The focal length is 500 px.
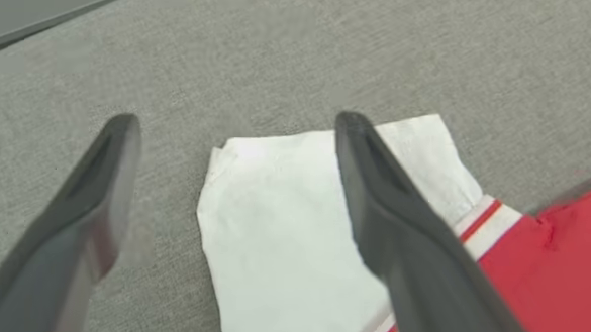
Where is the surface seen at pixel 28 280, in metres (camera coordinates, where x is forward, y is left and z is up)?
(0.066, 0.036, -0.016)

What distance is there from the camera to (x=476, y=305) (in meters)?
0.071

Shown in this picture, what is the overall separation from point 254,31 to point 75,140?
118 millimetres

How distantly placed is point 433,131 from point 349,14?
0.085 metres

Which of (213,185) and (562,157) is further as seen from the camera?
(562,157)

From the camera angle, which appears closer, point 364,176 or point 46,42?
point 364,176

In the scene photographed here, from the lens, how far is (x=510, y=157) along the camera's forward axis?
0.895ft

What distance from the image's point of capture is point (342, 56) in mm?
278

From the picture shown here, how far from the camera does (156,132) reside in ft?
0.823

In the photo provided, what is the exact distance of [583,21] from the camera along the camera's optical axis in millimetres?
304

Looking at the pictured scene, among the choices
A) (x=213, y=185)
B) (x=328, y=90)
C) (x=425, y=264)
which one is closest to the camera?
(x=425, y=264)

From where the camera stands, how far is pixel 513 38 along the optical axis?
11.58 inches

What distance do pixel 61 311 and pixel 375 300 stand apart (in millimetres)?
191

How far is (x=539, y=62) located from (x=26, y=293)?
0.969ft

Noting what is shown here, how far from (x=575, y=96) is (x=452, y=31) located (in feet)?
0.240

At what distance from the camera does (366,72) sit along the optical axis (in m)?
0.276

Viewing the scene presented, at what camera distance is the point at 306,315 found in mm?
233

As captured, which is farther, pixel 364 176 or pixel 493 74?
pixel 493 74

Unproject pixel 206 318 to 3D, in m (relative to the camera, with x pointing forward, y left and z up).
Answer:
(0.232, 0.041, -0.069)

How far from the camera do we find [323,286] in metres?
0.236

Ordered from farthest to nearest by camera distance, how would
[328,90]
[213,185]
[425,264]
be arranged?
[328,90] > [213,185] > [425,264]

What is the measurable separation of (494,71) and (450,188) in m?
0.080

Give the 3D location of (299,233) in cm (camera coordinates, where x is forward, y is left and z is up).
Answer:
(23.9, -0.2, -3.1)
